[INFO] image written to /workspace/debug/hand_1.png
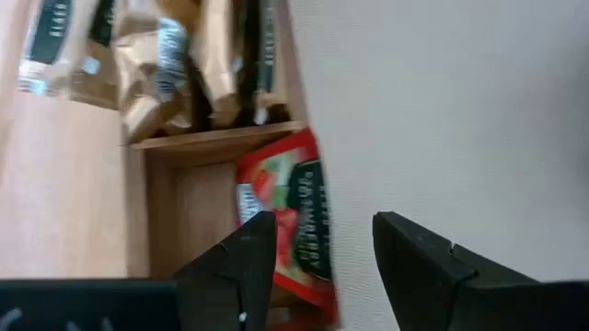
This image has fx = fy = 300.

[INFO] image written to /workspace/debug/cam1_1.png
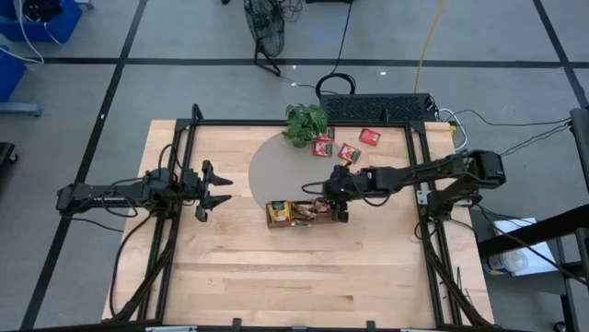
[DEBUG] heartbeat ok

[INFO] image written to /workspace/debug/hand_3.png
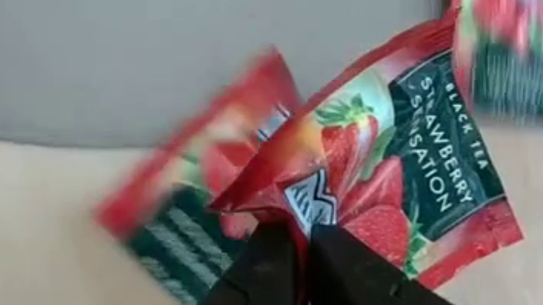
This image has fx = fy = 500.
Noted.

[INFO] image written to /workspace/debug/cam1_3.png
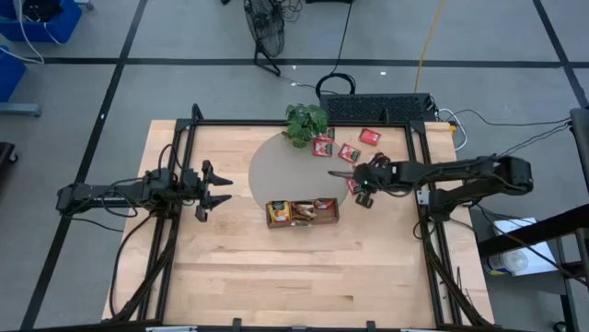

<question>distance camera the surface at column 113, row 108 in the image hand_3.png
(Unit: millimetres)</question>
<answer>I'd estimate 147 mm.</answer>
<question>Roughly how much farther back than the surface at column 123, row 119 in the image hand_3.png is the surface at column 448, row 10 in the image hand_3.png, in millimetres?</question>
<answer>By about 36 mm.</answer>
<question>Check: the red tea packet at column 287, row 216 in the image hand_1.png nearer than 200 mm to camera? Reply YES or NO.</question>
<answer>YES</answer>
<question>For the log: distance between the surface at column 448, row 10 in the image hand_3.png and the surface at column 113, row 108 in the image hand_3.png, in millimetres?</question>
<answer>Somewhere around 125 mm.</answer>
